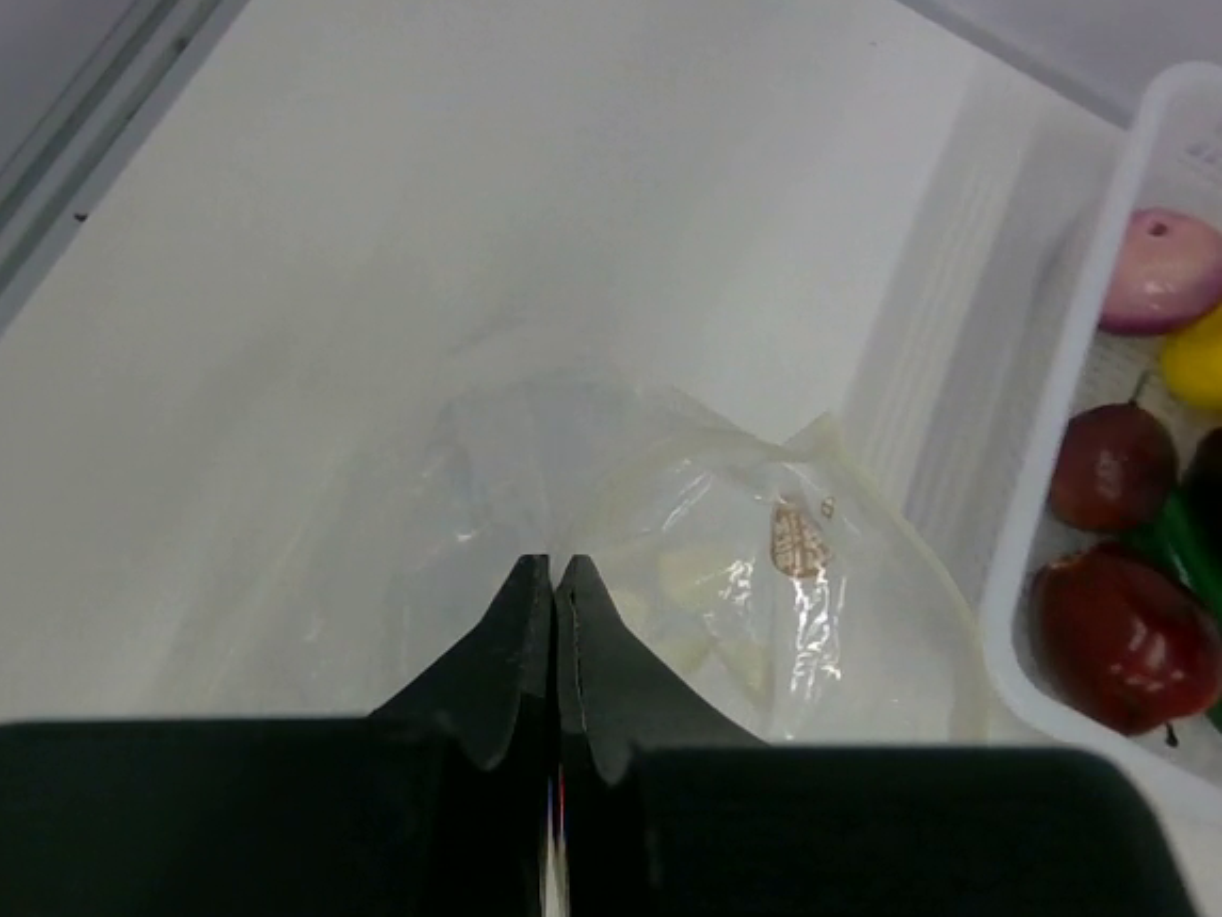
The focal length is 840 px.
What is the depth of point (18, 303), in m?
0.405
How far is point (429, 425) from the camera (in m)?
0.419
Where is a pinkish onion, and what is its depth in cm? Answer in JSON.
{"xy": [1167, 276], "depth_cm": 42.7}
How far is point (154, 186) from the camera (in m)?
0.423
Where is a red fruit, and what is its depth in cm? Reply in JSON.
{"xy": [1129, 645], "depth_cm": 37.8}
